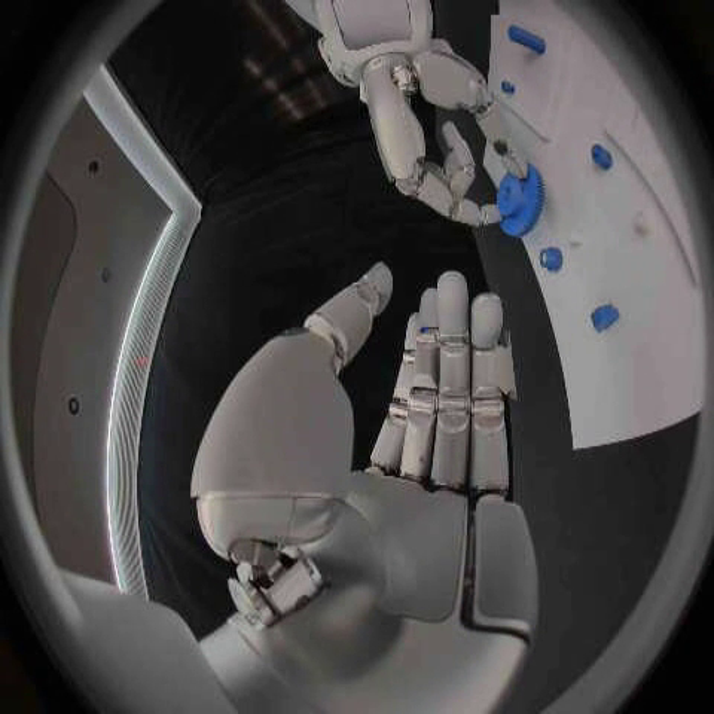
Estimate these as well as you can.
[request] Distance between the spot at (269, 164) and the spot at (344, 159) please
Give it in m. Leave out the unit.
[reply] 0.72
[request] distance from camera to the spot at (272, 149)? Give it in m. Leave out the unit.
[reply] 1.24
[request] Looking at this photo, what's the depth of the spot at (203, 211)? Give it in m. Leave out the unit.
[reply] 1.54
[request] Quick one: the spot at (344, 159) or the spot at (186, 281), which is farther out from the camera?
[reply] spot at (186, 281)
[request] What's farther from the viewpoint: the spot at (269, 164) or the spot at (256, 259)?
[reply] spot at (269, 164)
